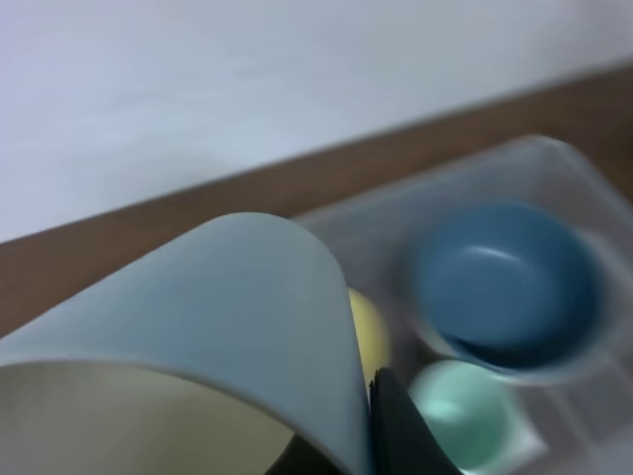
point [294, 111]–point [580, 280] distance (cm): 35.8
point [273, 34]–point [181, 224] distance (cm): 24.6
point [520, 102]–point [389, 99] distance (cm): 23.7
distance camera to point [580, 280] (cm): 36.4
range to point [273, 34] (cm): 43.3
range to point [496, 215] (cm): 39.6
